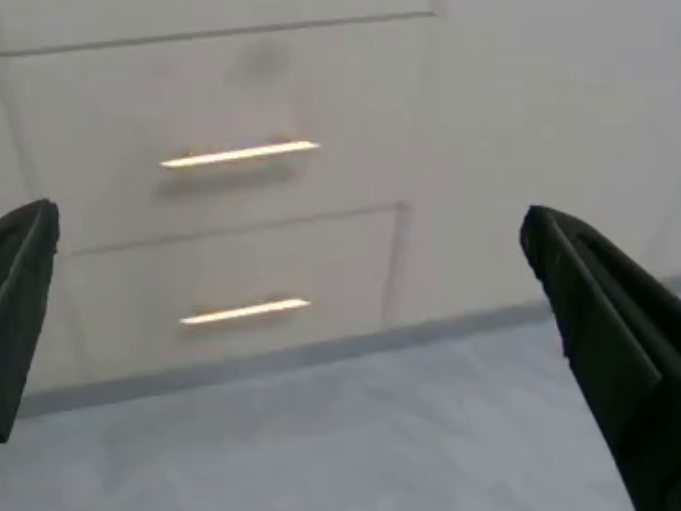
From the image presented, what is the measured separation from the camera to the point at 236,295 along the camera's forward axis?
0.750m

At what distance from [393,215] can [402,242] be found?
1.92 inches

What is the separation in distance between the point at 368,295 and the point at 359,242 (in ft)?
0.329

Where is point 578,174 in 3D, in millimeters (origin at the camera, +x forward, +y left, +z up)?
(830, -295, 103)

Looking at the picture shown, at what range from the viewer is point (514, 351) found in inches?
40.06

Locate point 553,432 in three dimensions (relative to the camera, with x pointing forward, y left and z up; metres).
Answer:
(0.914, -0.289, -0.246)

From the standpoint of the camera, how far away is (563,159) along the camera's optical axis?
80.2 centimetres

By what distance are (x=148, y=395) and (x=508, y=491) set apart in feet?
1.646

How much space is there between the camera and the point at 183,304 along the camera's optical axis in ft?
2.397

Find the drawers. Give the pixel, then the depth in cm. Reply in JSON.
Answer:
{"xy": [215, 153], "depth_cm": 61.6}

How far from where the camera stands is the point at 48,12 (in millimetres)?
476

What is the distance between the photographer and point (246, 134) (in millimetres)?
614

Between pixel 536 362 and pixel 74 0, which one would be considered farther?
pixel 536 362

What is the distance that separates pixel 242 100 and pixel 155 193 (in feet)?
0.435

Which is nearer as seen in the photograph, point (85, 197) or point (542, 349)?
point (85, 197)

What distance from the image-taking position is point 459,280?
2.890ft

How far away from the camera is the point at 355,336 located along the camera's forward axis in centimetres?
95.9

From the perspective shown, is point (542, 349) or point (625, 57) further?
point (542, 349)
